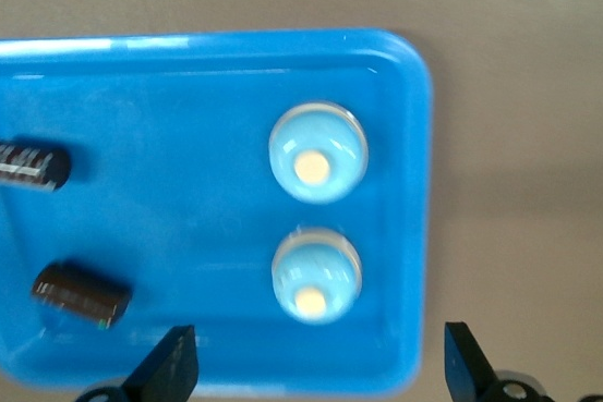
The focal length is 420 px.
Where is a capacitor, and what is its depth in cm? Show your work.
Position in the image: (31, 162)
Edges: (31, 186), (34, 146)
Span in pixels = √((34 - 31)² + (186 - 146)²) = 40 px
True span ≈ 2.8 cm
Distance = focal length · true span / span in pixels = 420 · 2.8 / 40 = 29.4 cm
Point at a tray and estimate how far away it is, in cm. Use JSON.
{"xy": [192, 99], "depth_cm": 28.1}
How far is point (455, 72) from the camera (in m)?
0.27
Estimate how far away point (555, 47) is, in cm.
26.0
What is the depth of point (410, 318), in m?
0.29
